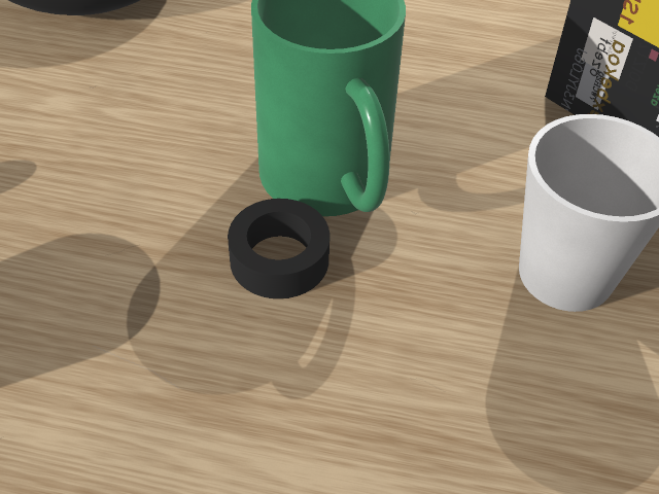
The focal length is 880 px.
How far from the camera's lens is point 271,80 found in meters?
0.418

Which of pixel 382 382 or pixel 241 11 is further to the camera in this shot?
pixel 241 11

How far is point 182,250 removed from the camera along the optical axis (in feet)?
1.494

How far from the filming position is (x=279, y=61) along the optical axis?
1.328 ft

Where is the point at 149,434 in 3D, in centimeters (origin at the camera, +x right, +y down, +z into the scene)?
(-7.9, 8.2, 38.6)

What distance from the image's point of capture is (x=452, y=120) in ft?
1.729

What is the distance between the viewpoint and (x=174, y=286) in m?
0.440

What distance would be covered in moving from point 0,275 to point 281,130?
15.9 cm

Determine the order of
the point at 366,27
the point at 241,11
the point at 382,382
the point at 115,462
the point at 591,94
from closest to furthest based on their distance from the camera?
the point at 115,462
the point at 382,382
the point at 366,27
the point at 591,94
the point at 241,11

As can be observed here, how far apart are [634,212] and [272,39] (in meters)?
0.192

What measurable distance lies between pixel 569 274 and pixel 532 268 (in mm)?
22

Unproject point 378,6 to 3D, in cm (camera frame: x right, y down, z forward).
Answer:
(2.5, -12.1, 44.2)

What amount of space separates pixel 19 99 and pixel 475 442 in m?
0.337

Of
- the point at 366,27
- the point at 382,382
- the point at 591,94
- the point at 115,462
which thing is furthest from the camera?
the point at 591,94

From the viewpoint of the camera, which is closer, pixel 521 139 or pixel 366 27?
pixel 366 27

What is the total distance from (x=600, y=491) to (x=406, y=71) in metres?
0.290

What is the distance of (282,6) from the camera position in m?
0.445

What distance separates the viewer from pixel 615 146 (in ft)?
1.379

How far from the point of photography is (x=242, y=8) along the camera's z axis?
0.597m

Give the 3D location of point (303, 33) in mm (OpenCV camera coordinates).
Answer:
(-14, -113, 465)

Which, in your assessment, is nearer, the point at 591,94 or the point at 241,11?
the point at 591,94

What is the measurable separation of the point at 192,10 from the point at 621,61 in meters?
0.281

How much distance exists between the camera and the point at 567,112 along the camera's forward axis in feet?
1.754
